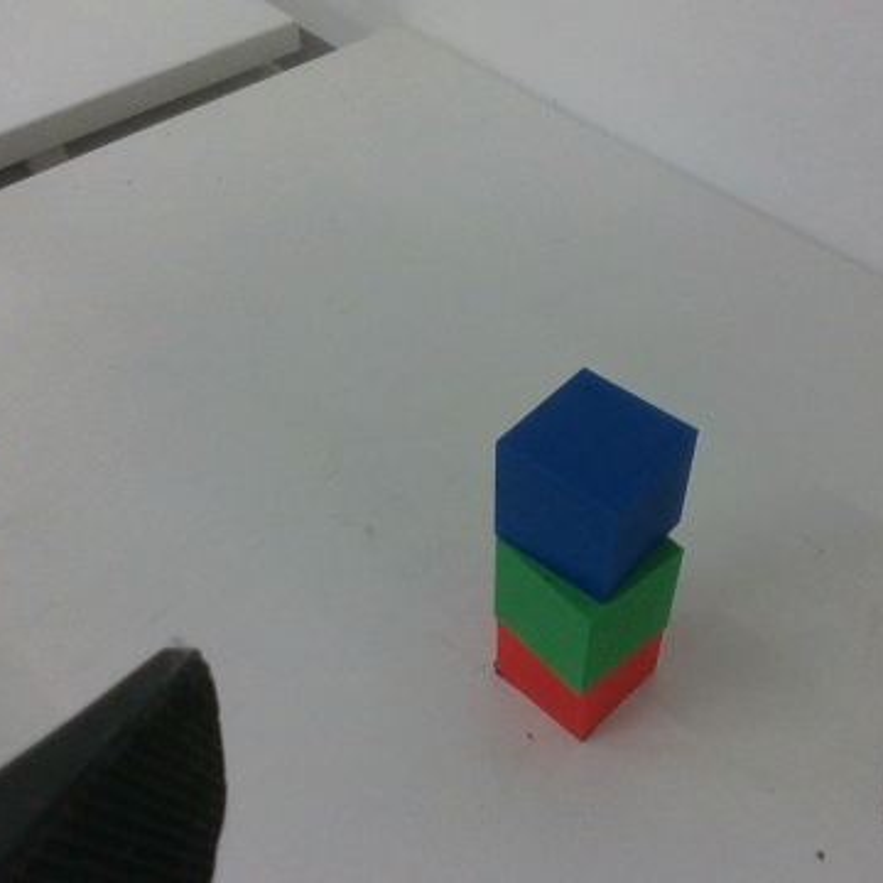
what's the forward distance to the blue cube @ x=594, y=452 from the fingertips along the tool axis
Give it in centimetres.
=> 24.5
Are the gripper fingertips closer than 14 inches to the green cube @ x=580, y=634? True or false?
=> true
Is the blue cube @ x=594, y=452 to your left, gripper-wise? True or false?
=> false
